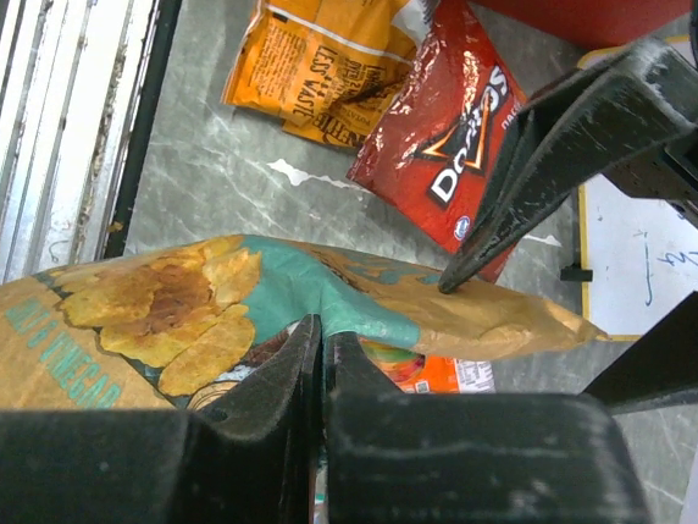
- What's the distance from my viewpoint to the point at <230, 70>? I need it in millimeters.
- 424mm
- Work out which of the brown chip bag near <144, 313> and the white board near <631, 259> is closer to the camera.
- The brown chip bag
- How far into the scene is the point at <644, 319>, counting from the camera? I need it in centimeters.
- 49.8cm
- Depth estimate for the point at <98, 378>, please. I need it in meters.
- 0.177m
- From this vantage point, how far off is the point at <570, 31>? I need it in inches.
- 19.1in
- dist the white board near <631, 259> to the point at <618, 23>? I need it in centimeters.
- 22.9cm
